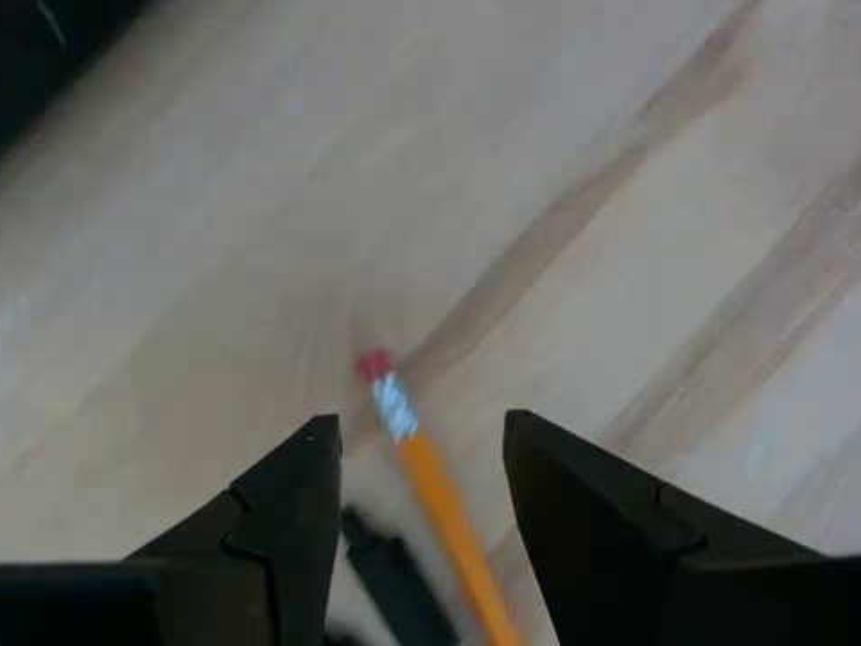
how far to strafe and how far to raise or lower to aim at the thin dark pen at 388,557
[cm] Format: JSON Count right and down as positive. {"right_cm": -0.5, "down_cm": 4.0}
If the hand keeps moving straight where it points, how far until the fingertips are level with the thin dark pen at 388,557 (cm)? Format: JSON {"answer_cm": 1.2}
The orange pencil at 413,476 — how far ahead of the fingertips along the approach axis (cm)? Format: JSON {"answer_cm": 1.8}
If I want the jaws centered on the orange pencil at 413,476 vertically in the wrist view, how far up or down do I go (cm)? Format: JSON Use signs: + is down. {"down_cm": 2.3}
